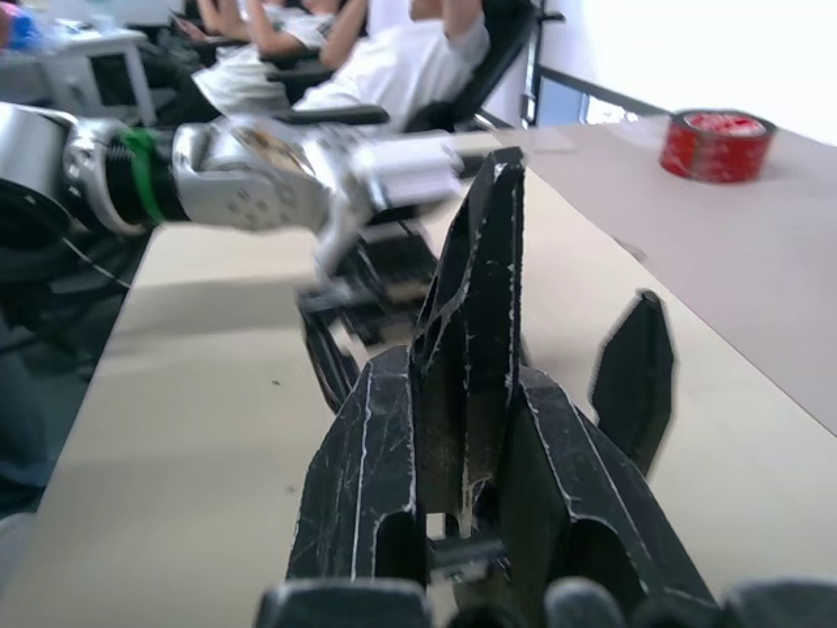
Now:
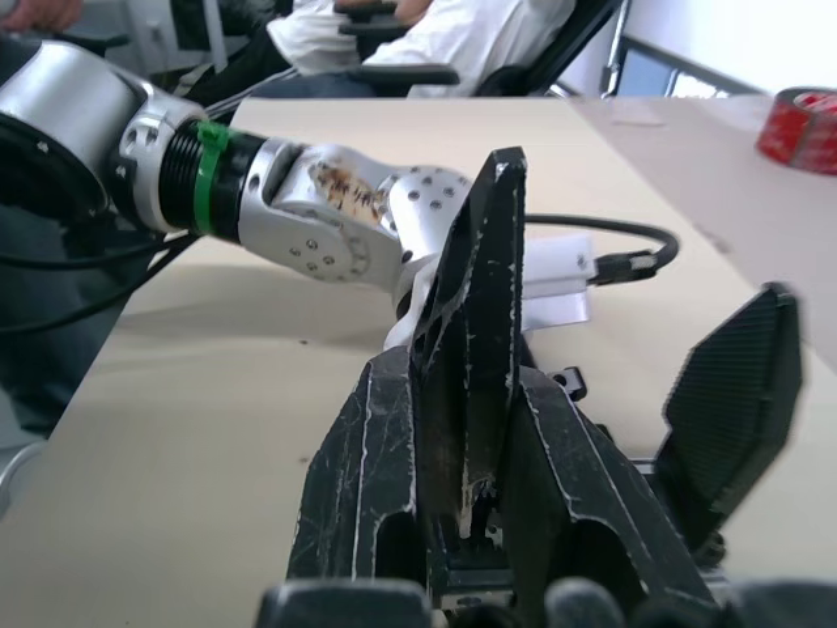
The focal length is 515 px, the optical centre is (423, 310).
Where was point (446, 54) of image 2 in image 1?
[374, 95]
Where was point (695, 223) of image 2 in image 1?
[612, 235]
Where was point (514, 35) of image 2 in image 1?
[436, 74]
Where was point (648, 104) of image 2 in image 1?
[563, 131]
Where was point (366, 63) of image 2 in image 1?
[298, 108]
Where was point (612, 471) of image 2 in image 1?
on the gripper
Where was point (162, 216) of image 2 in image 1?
moved
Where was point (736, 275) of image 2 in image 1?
[654, 279]
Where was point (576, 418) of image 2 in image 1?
on the gripper
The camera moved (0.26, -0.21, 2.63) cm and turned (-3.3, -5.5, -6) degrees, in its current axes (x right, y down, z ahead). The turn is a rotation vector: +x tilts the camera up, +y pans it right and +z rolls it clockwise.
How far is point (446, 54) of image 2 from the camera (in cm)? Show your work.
In image 1: (374, 95)
Lens distortion: small
Corrected for the turn = (374, 95) rotated by (3.3, 5.5, 6) degrees = (448, 58)
Disparity in y = 58 − 54 = 4 px, too small to triangulate
Depth ≈ 112.7 cm
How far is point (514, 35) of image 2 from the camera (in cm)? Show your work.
In image 1: (436, 74)
Lens distortion: small
Corrected for the turn = (436, 74) rotated by (3.3, 5.5, 6) degrees = (514, 40)
Disparity in y = 40 − 35 = 5 px, too small to triangulate
Depth ≈ 111.2 cm
